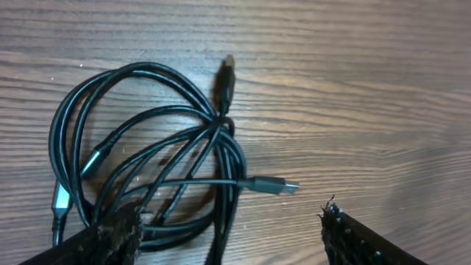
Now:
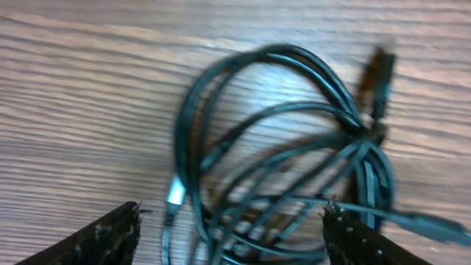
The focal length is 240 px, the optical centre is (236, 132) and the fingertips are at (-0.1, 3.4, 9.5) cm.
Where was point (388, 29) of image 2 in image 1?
[229, 47]
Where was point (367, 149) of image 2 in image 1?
[219, 135]
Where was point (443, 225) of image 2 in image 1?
[273, 181]
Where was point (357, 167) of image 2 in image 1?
[218, 151]
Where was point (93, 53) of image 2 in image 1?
out of view
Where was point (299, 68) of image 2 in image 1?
[162, 80]
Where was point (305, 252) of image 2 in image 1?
[191, 222]
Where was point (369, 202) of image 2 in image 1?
[229, 176]
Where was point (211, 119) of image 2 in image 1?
[89, 129]
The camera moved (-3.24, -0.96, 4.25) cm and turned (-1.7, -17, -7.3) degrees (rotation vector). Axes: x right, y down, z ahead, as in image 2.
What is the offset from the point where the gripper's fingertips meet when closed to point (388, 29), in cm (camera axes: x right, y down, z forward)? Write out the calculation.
Match in image 1: (229, 47)
Lens distortion: small
With the camera's turn undone = (229, 47) rotated by (1.7, 17, 7.3) degrees = (314, 39)
Shift in x = 314 - 388 = -74 px
Pixels from centre = 314 - 236 = 78 px
Depth = (focal length × move right - pixels from centre × move ahead) / shift = (240 × (-3.24) - 78 × 4.25) / (-74) = (-777.6 - 331.5) / (-74) = -1109.1 / (-74) = 15.0 cm
Right of the camera = (x - centre x) × depth / focal length = (388 - 236) × 15.0 / 240 = 9.5 cm
Down from the camera = (y - centre y) × depth / focal length = (29 - 132) × 15.0 / 240 = -6.4 cm
Offset = (right, down, depth) - fingertips = (9.5, -6.4, 15.0) - (-0.1, 3.4, 9.5) = (9.6, -9.8, 5.5) cm
Between the fingers? no
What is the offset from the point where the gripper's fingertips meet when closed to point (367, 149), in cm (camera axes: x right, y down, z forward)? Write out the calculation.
Match in image 1: (219, 135)
Lens distortion: small
With the camera's turn undone = (219, 135) rotated by (1.7, 17, 7.3) degrees = (291, 130)
Shift in x = 291 - 367 = -76 px
Pixels from centre = 291 - 236 = 55 px
Depth = (focal length × move right - pixels from centre × move ahead) / shift = (240 × (-3.24) - 55 × 4.25) / (-76) = (-777.6 - 233.75) / (-76) = -1011.35 / (-76) = 13.3 cm
Right of the camera = (x - centre x) × depth / focal length = (367 - 236) × 13.3 / 240 = 7.3 cm
Down from the camera = (y - centre y) × depth / focal length = (149 - 132) × 13.3 / 240 = 0.9 cm
Offset = (right, down, depth) - fingertips = (7.3, 0.9, 13.3) - (-0.1, 3.4, 9.5) = (7.4, -2.5, 3.8) cm
Between the fingers? no
